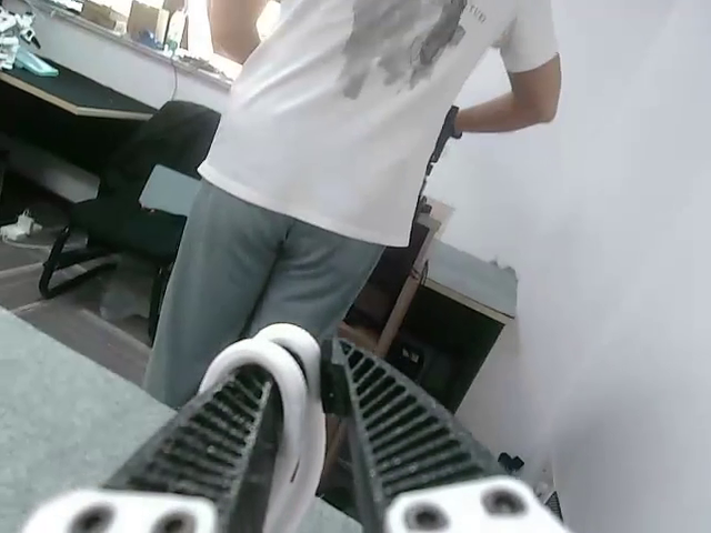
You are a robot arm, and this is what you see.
- The spot at pixel x=579, y=248 is how far from the camera? (Unit: m) A rough figure will do.
- approx. 1.5m
- Compute the depth of the spot at pixel x=606, y=505 in camera coordinates. (Unit: m) A rough figure will do.
- approx. 1.1m
- Which is further into the scene, the spot at pixel x=118, y=307 or the spot at pixel x=644, y=378?
- the spot at pixel x=118, y=307
- Given the spot at pixel x=632, y=500 and the spot at pixel x=417, y=337, return the one farther from the camera.
- the spot at pixel x=417, y=337
